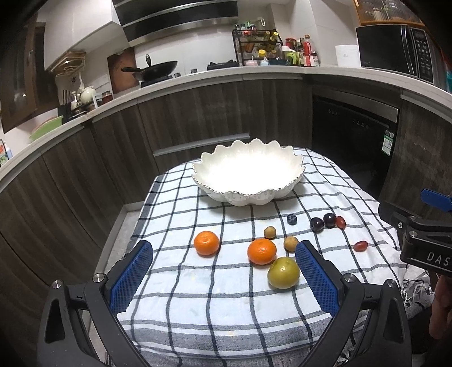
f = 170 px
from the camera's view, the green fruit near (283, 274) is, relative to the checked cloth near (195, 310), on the right.
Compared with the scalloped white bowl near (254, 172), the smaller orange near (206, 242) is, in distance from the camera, closer.
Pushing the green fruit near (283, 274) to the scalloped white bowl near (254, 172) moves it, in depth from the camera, farther
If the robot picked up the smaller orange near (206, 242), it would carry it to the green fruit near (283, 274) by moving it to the right in the frame.
